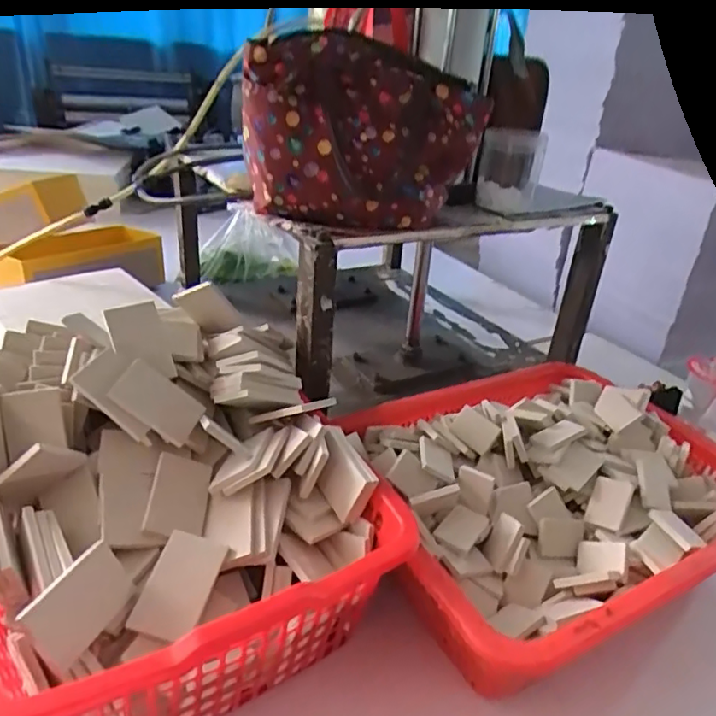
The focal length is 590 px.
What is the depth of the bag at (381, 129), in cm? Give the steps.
Endpoints: (242, 112), (491, 112)
Physical size ≈ 27.5 cm
Size in pixels = 491 - 242 = 249 px
Depth = focal length · physical size / size in pixels = 590 · 27.5 / 249 = 65.2 cm
